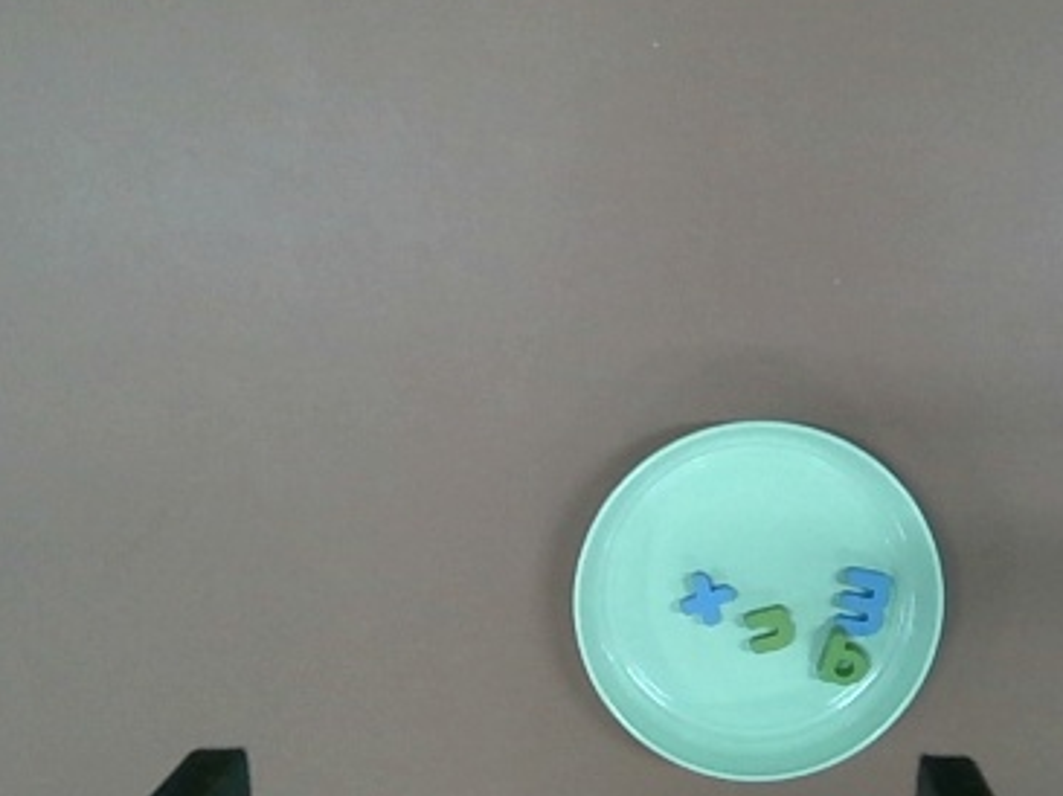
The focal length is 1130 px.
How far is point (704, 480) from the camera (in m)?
0.622
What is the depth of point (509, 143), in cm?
60.6
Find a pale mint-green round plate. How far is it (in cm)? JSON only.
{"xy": [771, 509], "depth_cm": 62.5}
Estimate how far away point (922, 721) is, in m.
0.644
